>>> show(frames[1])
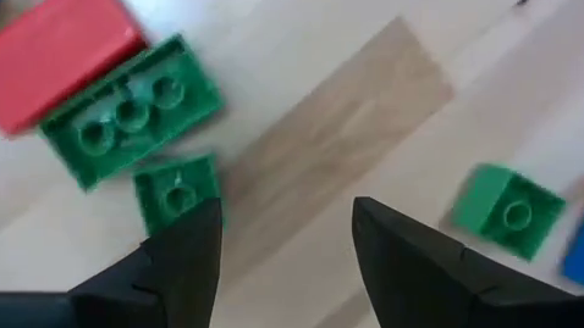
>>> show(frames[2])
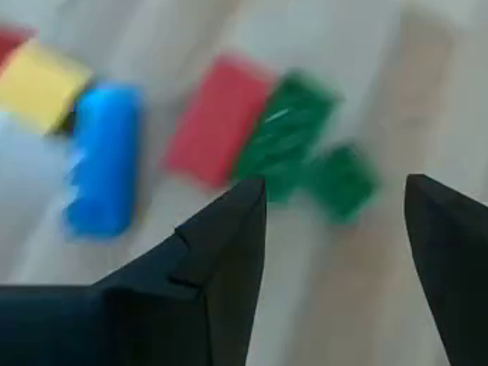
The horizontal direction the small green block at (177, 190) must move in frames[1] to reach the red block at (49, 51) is left.
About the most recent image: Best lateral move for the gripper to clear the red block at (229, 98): right.
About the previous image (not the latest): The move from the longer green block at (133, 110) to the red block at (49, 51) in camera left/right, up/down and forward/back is 25 millimetres to the left, 19 millimetres up and 14 millimetres back.
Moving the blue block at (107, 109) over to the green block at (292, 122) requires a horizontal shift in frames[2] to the right.
